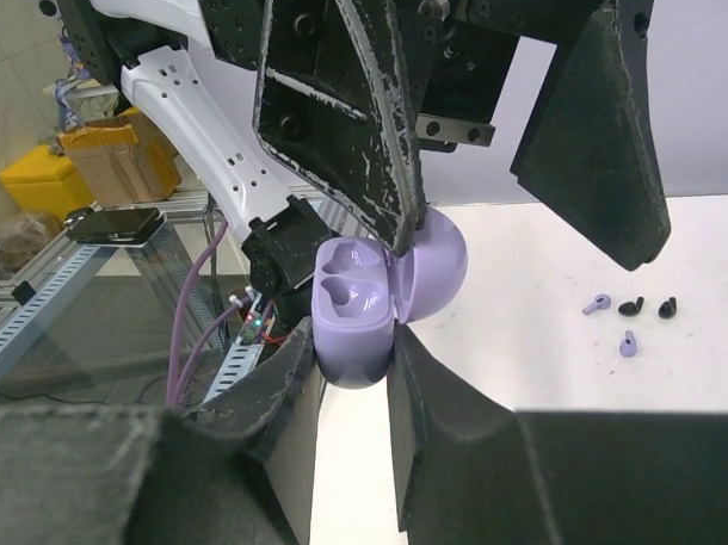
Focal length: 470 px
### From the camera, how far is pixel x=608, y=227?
5.8 inches or so.

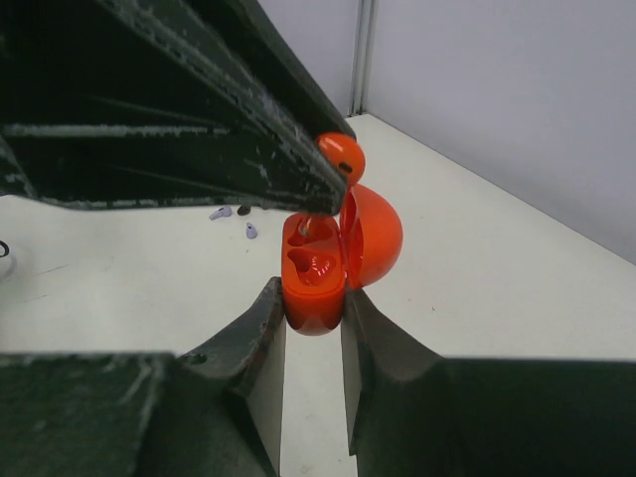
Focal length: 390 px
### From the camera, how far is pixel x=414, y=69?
29.5 inches or so.

